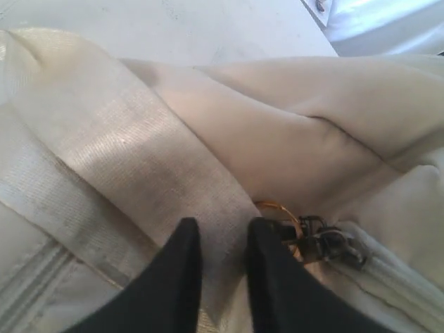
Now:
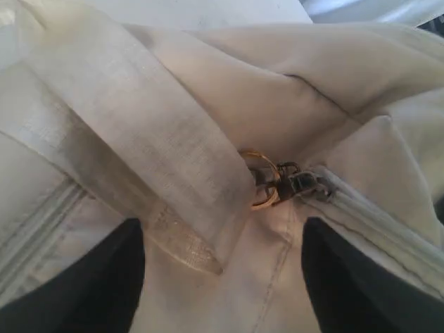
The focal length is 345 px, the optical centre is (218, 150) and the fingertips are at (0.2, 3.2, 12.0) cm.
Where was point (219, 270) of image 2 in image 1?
out of view
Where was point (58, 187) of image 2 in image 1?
[39, 252]
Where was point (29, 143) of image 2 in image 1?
[6, 199]
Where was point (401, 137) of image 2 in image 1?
out of view
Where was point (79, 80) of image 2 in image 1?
[71, 126]
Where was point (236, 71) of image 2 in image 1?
[251, 112]
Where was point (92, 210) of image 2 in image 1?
[80, 277]
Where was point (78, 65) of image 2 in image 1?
[70, 108]
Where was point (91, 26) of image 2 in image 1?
[88, 62]
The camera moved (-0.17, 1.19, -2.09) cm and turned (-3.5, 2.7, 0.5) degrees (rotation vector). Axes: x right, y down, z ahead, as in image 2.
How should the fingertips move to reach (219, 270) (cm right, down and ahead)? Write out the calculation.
Match in image 1: out of view, so can't triangulate
Depth ≈ 14.5 cm
Right of the camera = (x - centre x) * depth / focal length = (219 - 218) * 14.5 / 345 = 0.0 cm
Down from the camera = (y - centre y) * depth / focal length = (270 - 150) * 14.5 / 345 = 5.0 cm
From the fingertips = (right, down, depth) - fingertips = (0.0, 5.0, 14.5) - (0.2, 3.2, 12.0) = (-0.2, 1.8, 2.5) cm
Between the fingers? no
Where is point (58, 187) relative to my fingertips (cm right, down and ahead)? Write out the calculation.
Match in image 1: (39, 252)
Lens distortion: small
Corrected for the turn = (39, 252) rotated by (3.5, -2.7, -0.5) degrees = (22, 233)
Disparity in y = 233 - 187 = 46 px
Pixels from centre = 233 - 150 = 83 px
Depth = (focal length * move down - pixels from centre * move ahead) / disparity = (345 * 1.19 - 83 * (-2.09)) / 46 = (410.55 - (-173.47)) / 46 = 584.02 / 46 = 12.7 cm
Right of the camera = (x - centre x) * depth / focal length = (58 - 218) * 12.7 / 345 = -5.9 cm
Down from the camera = (y - centre y) * depth / focal length = (187 - 150) * 12.7 / 345 = 1.4 cm
From the fingertips = (right, down, depth) - fingertips = (-5.9, 1.4, 12.7) - (0.2, 3.2, 12.0) = (-6.1, -1.8, 0.7) cm
Between the fingers? no
